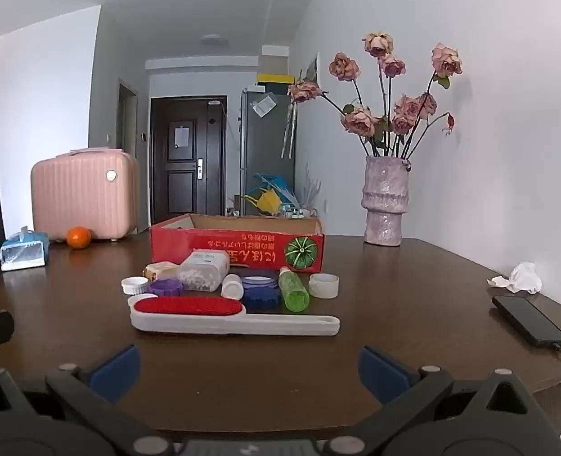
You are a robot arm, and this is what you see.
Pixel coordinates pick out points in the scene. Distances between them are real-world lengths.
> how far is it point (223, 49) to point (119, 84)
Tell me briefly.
The distance separating point (223, 49) and point (119, 84) is roughly 154.6 cm.
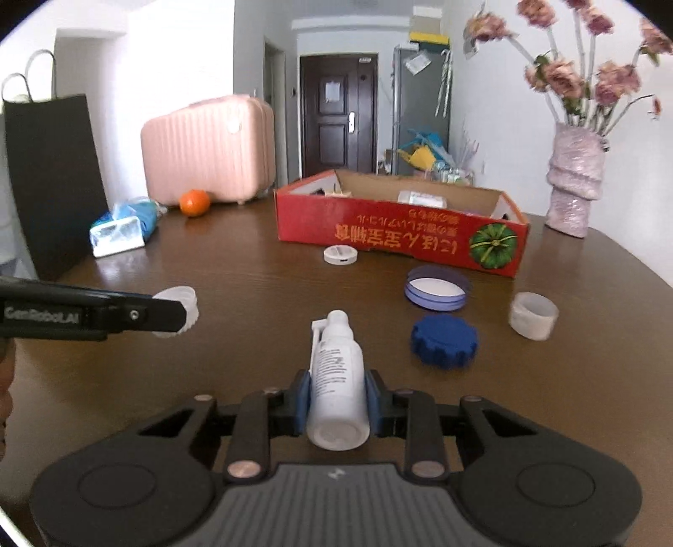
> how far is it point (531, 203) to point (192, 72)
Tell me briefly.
The distance separating point (531, 203) and point (192, 72) is roughly 298.9 cm.
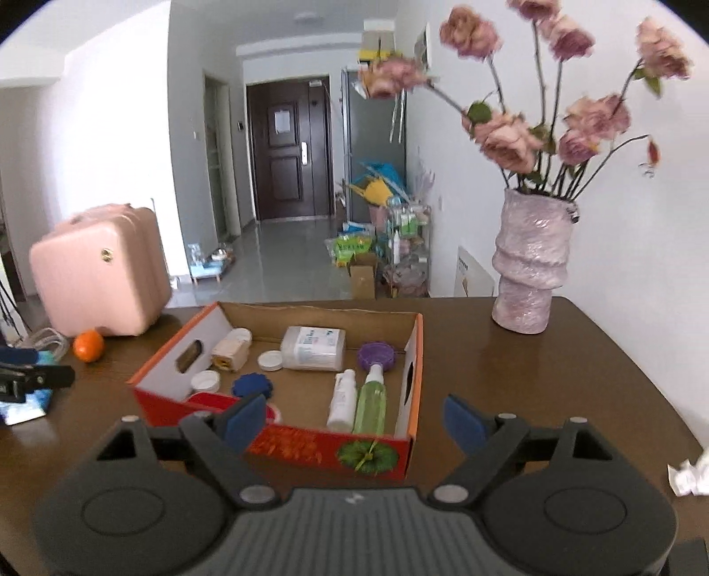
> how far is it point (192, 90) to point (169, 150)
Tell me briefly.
The distance separating point (192, 90) and point (169, 150) is roughly 81.1 cm.
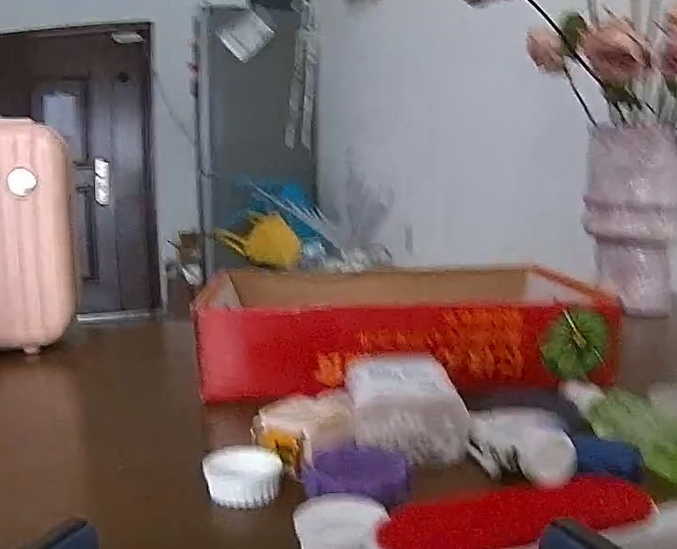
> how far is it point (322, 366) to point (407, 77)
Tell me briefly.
The distance separating point (322, 366) and point (407, 77) is roughly 188.0 cm.
